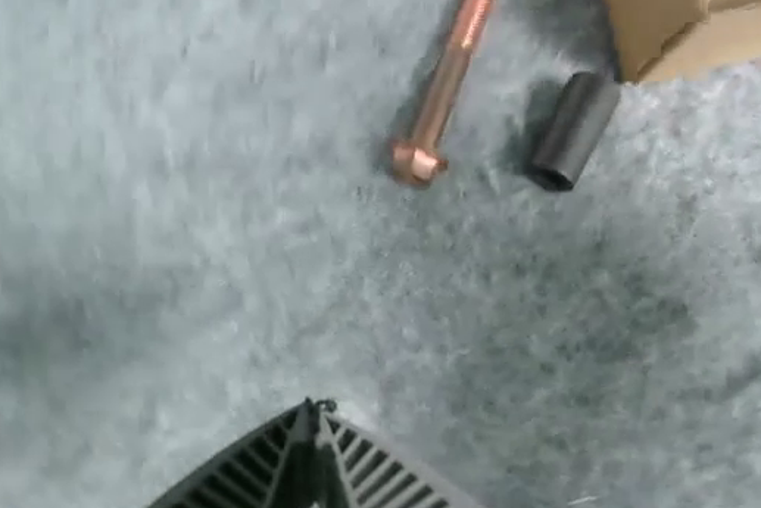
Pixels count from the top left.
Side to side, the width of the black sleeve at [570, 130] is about 0.6 inches.
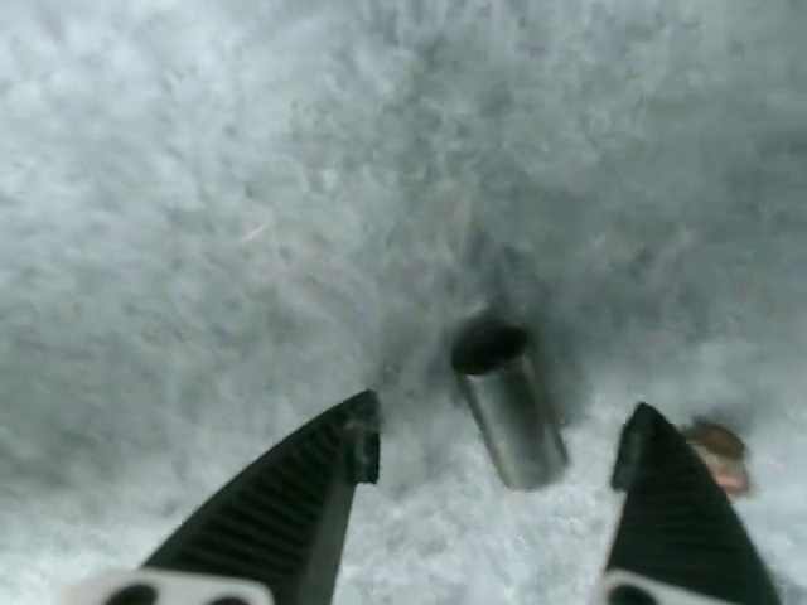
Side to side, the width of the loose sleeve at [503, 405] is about 0.8 inches.
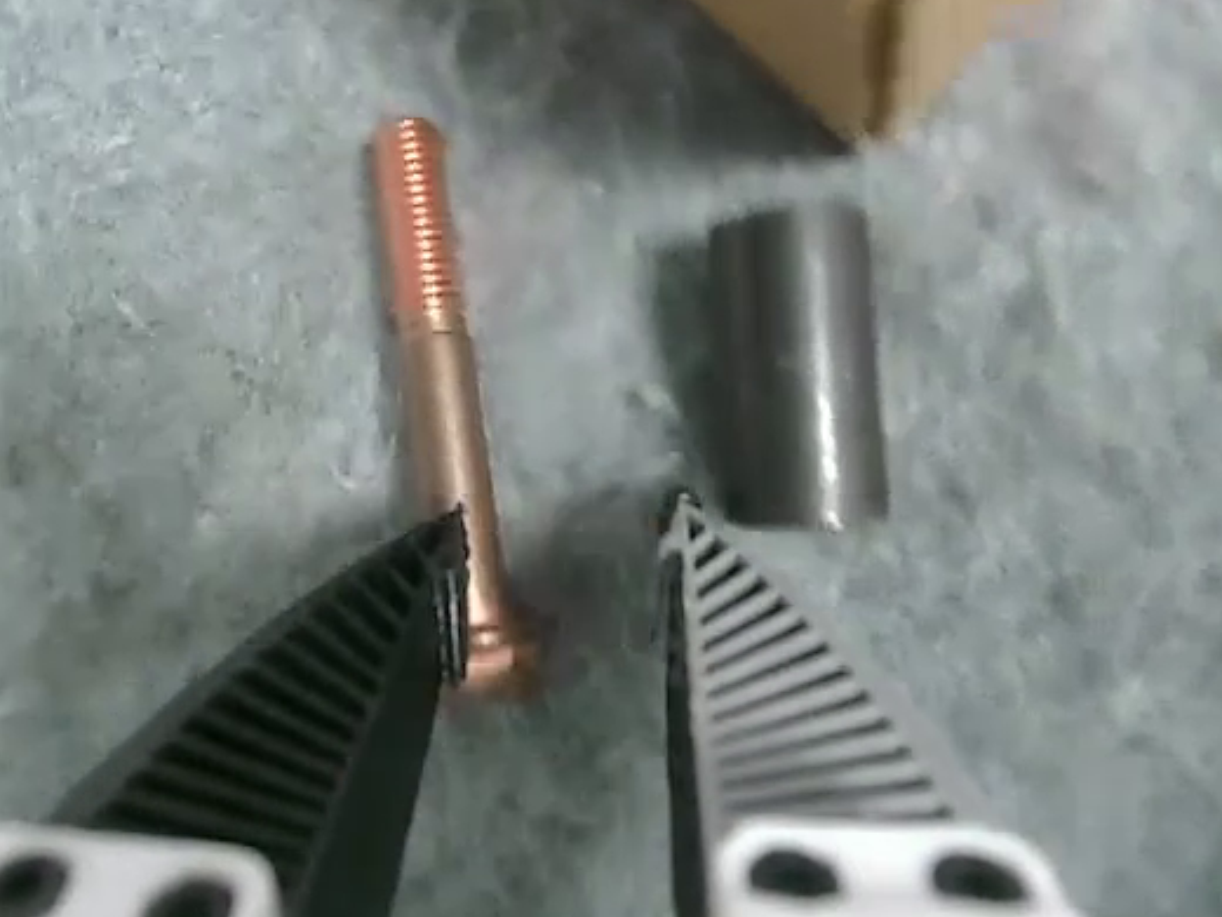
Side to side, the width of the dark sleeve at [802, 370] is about 0.9 inches.
